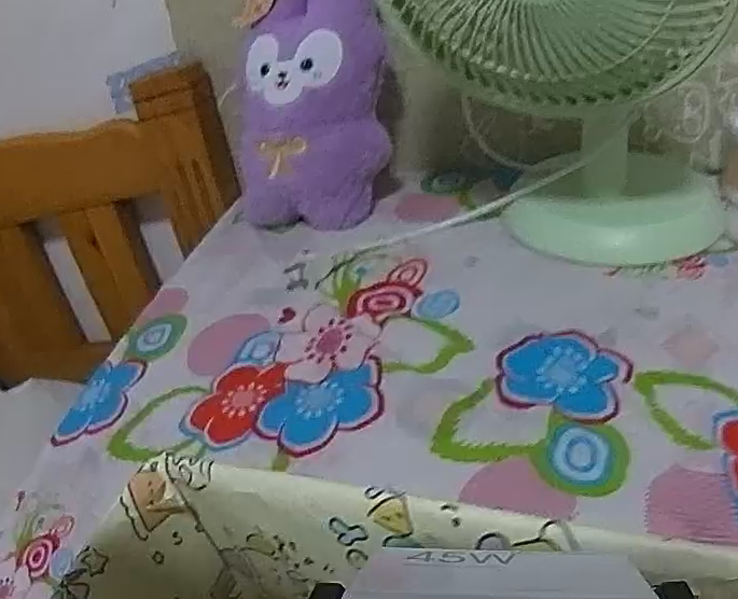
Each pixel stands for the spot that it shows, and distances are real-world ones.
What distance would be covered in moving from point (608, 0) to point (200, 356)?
324 mm

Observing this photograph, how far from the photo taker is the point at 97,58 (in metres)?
0.63

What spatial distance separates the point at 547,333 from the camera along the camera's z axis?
1.240 feet

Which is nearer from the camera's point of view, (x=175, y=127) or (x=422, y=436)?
(x=422, y=436)

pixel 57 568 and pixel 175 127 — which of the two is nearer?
pixel 57 568

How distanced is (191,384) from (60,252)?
18.73 inches

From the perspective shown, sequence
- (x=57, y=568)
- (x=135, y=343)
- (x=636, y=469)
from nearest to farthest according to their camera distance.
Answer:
1. (x=636, y=469)
2. (x=57, y=568)
3. (x=135, y=343)

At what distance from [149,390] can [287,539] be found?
251 mm

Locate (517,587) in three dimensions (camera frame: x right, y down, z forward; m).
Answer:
(0.024, 0.048, 0.101)

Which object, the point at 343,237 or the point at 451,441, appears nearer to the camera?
the point at 451,441

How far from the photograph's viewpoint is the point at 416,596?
10.2 cm

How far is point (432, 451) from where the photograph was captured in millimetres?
316

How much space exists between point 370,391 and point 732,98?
0.41 metres

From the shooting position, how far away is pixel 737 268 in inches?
15.74

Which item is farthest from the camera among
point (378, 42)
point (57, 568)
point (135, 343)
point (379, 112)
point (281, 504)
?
point (379, 112)

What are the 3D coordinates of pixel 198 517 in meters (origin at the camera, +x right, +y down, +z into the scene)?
(-0.060, 0.071, 0.212)

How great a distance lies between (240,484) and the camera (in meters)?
0.19

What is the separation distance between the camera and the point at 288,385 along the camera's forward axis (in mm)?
386

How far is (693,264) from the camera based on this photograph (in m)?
0.41

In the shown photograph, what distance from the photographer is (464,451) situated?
0.31 metres

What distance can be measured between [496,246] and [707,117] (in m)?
0.24

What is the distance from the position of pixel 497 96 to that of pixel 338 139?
0.16 metres

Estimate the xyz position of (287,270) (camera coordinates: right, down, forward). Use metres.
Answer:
(-0.062, -0.022, 0.500)
